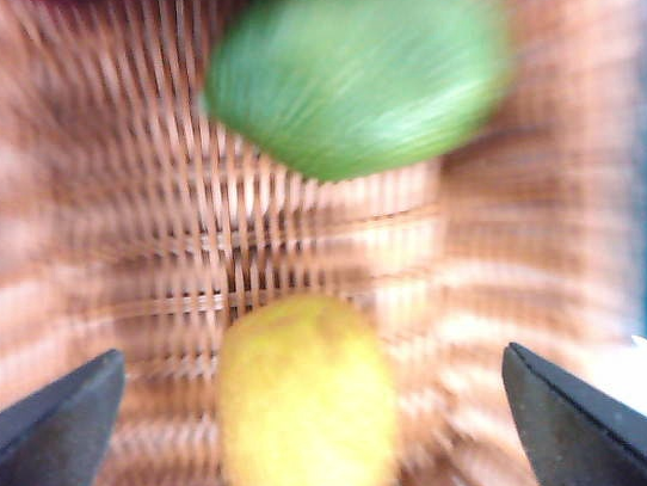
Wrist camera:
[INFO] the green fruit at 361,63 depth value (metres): 0.153
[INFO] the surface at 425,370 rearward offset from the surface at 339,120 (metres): 0.061
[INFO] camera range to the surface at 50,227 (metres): 0.190
